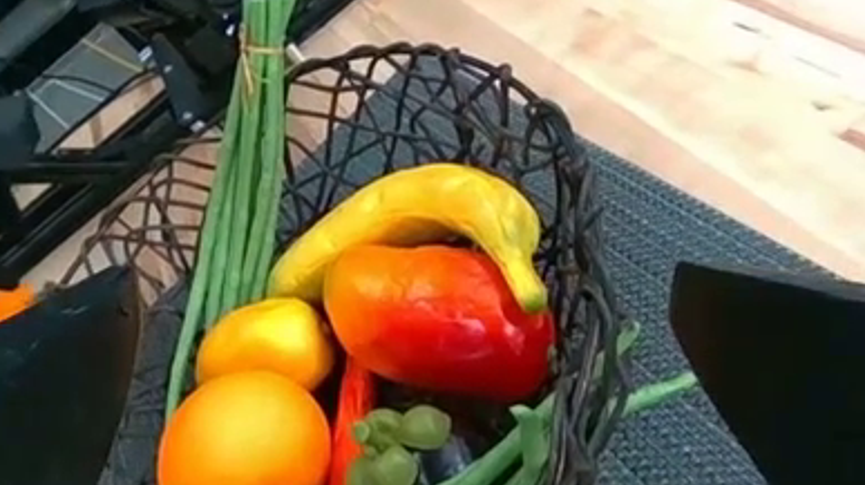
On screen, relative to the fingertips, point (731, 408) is lower.
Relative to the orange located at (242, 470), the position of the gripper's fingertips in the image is higher.
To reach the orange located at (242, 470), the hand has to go left.
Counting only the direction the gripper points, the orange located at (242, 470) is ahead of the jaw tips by 14.5 cm.
